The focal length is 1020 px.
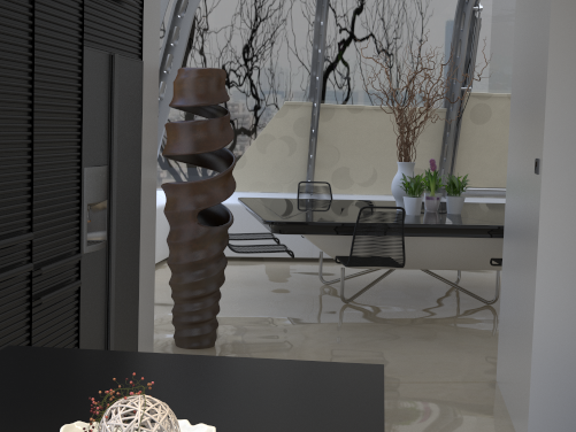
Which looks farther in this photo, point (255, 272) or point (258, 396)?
point (255, 272)

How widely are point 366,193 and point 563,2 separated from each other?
728 cm

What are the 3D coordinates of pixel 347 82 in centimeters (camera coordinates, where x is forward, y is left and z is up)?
(1122, -66, 147)

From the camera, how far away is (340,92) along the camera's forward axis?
11.3 meters

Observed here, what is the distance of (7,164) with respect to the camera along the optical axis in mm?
3813

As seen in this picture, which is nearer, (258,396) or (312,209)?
(258,396)

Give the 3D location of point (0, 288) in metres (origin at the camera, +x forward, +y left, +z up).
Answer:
(3.80, 1.07, -0.27)

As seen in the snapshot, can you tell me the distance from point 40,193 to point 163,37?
6712 millimetres

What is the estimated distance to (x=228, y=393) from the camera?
7.61 feet

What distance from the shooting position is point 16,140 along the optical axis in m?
3.88

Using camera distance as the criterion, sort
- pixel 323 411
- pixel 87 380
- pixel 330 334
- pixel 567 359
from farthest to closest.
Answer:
pixel 330 334, pixel 567 359, pixel 87 380, pixel 323 411

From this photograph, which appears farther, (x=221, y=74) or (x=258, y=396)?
(x=221, y=74)

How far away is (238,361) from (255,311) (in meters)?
5.44

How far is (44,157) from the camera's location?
4192 mm

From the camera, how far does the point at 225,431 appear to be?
6.66 ft

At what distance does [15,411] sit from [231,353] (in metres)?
4.49

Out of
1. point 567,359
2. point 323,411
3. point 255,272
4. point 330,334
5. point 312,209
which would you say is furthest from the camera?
point 255,272

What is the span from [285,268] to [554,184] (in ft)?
20.6

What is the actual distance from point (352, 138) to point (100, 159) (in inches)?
264

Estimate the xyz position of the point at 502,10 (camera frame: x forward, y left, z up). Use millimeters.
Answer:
(11107, -2343, 2236)

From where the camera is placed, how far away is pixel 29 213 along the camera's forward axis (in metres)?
4.04

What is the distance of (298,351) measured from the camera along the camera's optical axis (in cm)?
671

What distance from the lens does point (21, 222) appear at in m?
3.96
